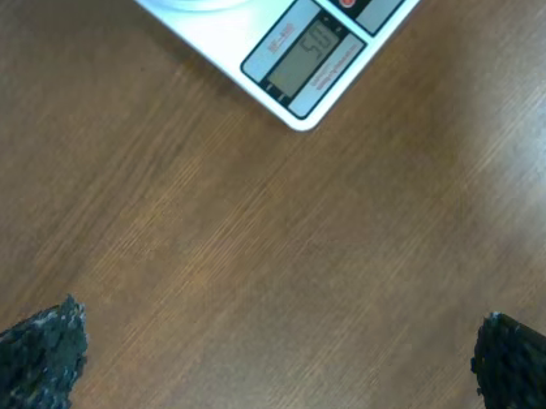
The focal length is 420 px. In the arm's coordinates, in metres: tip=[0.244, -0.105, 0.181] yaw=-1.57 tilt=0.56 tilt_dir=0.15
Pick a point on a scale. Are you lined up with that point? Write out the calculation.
Scale: at (291, 28)
Where the gripper would land: (312, 261)
Offset right in the picture ≈ -0.014 m
Offset up in the picture ≈ 0.155 m
Picture right, in the arm's axes = (cos(yaw), sin(yaw)) = (cos(-1.57), sin(-1.57)) = (0.001, -1.000)
Picture up, in the arm's axes = (-sin(yaw), cos(yaw)) = (1.000, 0.001)
Move = offset right × picture right + offset up × picture up = -0.014 × (0.001, -1.000) + 0.155 × (1.000, 0.001) = (0.155, 0.014) m
New position = tip + move = (0.244, -0.105) + (0.155, 0.014) = (0.399, -0.091) m
Length of the move = √(0.155² + 0.014²) = 0.156 m
Lined up (within 0.02 m)? 0.156 ≥ 0.02, so no
